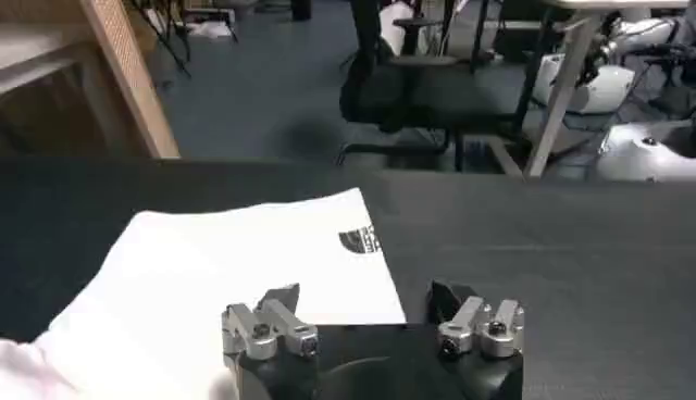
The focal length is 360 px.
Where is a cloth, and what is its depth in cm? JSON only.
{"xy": [128, 345], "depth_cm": 19.9}
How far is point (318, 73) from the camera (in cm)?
318.4
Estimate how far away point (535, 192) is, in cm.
30.6
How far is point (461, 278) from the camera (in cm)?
23.3
